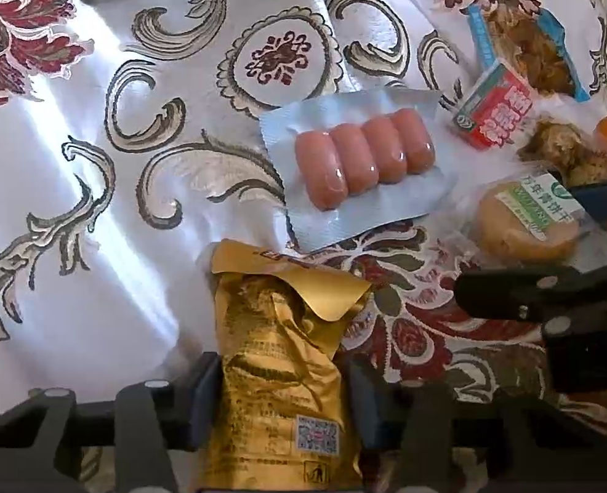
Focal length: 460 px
The point at 60,384 has a depth from the camera of 12.9 centimeters.
Comparing how far the point at 311,239 and the point at 228,47 are from the camera, the nearer is the point at 311,239.
The depth at the point at 348,45 is 22.9 centimeters.
The point at 60,130 appears at a camera distance of 19.7 centimeters.
The depth of the point at 35,159 is 18.3 centimeters.
Along the camera's viewing axis, the point at 1,13 is 19.6 centimeters out.
